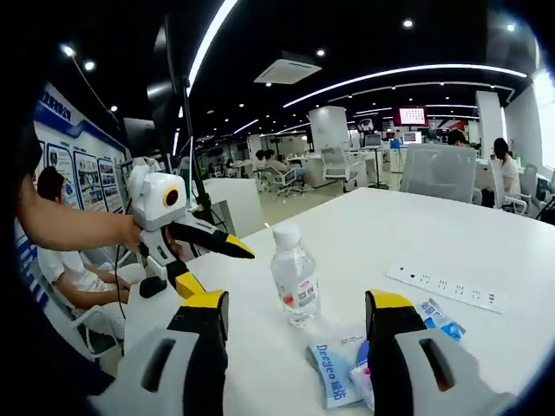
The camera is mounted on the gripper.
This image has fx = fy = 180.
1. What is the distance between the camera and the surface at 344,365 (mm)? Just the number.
174
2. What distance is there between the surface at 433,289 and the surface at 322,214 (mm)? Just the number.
523
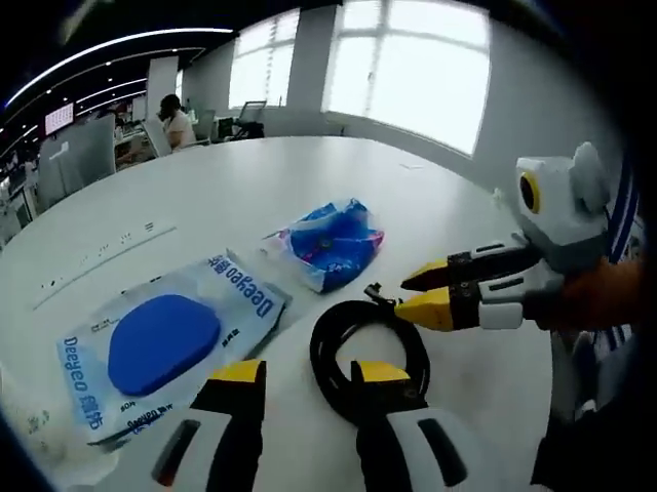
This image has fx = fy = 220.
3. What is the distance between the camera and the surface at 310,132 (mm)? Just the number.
2596
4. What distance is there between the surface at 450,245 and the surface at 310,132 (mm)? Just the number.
2875
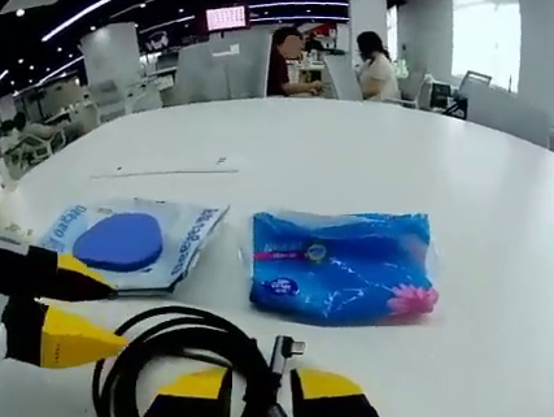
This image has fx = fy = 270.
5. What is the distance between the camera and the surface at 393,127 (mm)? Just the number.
607
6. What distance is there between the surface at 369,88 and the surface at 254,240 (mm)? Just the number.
2175
